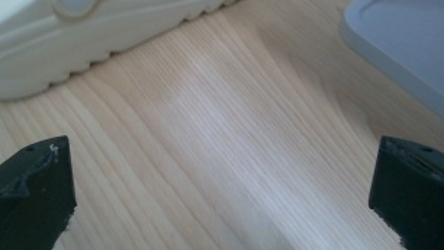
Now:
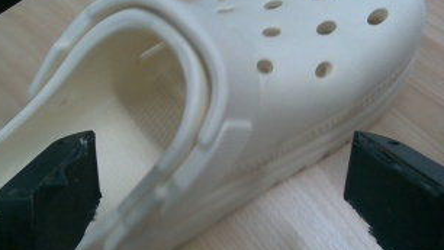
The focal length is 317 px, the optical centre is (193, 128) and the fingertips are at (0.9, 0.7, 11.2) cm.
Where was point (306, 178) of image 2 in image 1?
[215, 24]
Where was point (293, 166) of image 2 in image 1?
[198, 3]
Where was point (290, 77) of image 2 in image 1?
out of view
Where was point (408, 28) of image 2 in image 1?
out of view
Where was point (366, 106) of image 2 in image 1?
out of view
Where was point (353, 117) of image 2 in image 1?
out of view
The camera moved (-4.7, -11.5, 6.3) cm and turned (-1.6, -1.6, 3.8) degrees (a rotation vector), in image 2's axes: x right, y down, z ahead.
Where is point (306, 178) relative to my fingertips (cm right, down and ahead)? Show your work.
Match in image 1: (215, 24)
Lens distortion: small
With the camera's turn undone = (215, 24) rotated by (1.6, 1.6, -3.8) degrees = (217, 12)
Disparity in y = 12 − 178 = -166 px
Pixels from centre = 12 − 128 = -116 px
Depth = (focal length × move down − pixels from centre × move ahead) ÷ disparity = (317 × (-11.5) − (-116) × 6.3) ÷ (-166) = (-3645.5 − (-730.8)) ÷ (-166) = -2914.7 ÷ (-166) = 17.6 cm
Right of the camera = (x − centre x) × depth ÷ focal length = (306 − 193) × 17.6 ÷ 317 = 6.3 cm
Down from the camera = (y − centre y) × depth ÷ focal length = (178 − 128) × 17.6 ÷ 317 = 2.8 cm
Offset = (right, down, depth) − fingertips = (6.3, 2.8, 17.6) − (0.9, 0.7, 11.2) = (5.4, 2.1, 6.4) cm
Would the fingertips close on that exact spot? no
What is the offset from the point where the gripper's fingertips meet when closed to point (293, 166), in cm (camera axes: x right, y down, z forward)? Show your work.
Match in image 1: (198, 3)
Lens distortion: small
With the camera's turn undone = (198, 3) rotated by (1.6, 1.6, -3.8) degrees = (198, -8)
Disparity in y = -8 − 166 = -174 px
Pixels from centre = -8 − 128 = -136 px
Depth = (focal length × move down − pixels from centre × move ahead) ÷ disparity = (317 × (-11.5) − (-136) × 6.3) ÷ (-174) = (-3645.5 − (-856.8)) ÷ (-174) = -2788.7 ÷ (-174) = 16.0 cm
Right of the camera = (x − centre x) × depth ÷ focal length = (293 − 193) × 16.0 ÷ 317 = 5.0 cm
Down from the camera = (y − centre y) × depth ÷ focal length = (166 − 128) × 16.0 ÷ 317 = 1.9 cm
Offset = (right, down, depth) − fingertips = (5.0, 1.9, 16.0) − (0.9, 0.7, 11.2) = (4.1, 1.2, 4.8) cm
Would the fingertips close on that exact spot? no
